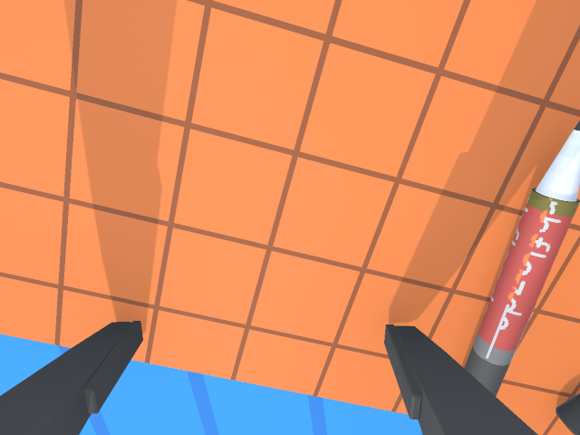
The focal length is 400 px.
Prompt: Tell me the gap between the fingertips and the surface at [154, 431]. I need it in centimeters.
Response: About 6.0 centimeters.

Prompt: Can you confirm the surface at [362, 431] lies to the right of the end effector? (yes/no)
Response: Yes.

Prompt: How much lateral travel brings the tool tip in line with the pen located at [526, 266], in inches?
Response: Right: 2.8 inches.

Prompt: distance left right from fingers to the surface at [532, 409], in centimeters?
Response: Right: 9.1 centimeters.

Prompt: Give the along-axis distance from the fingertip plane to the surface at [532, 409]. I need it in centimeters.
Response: About 0.7 centimeters.

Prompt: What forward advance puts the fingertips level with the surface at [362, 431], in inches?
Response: About 0.3 inches.

